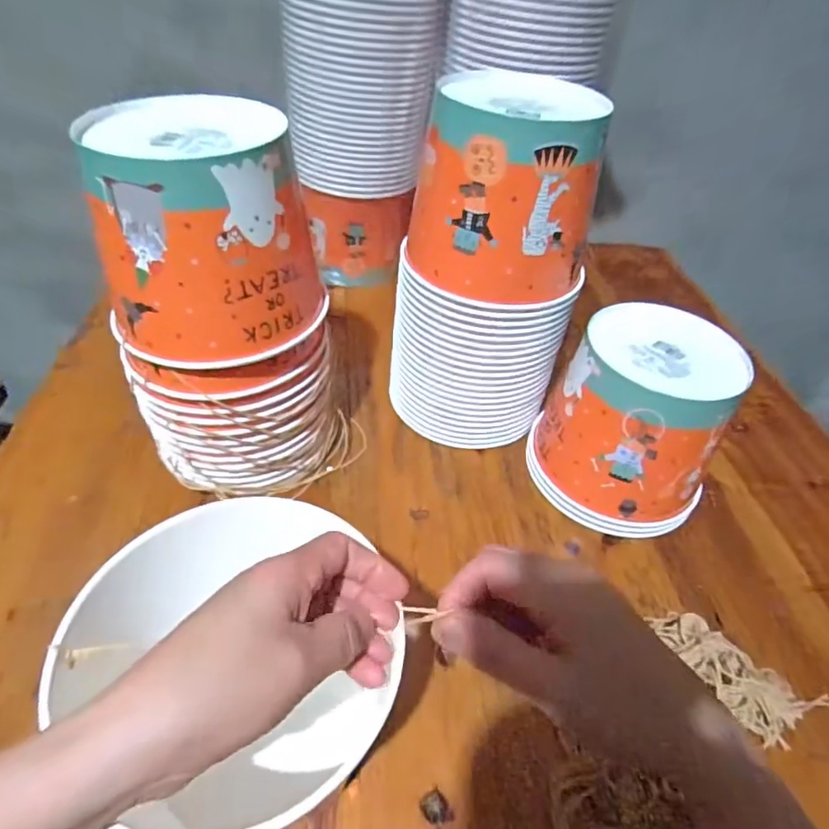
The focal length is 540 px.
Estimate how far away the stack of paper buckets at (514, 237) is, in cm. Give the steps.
Edge pixels: (524, 72), (461, 449)
Physical size ≈ 34.4 cm
Size in the image = sqrt((524 - 461)^2 + (449 - 72)^2) = 382 px
Depth = focal length * physical size / size in the image = 540 * 34.4 / 382 = 48.6 cm
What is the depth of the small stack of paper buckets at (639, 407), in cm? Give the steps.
Edge pixels: (683, 310), (585, 527)
Physical size ≈ 21.5 cm
Size in the image = sqrt((683 - 585)^2 + (527 - 310)^2) = 238 px
Depth = focal length * physical size / size in the image = 540 * 21.5 / 238 = 48.8 cm
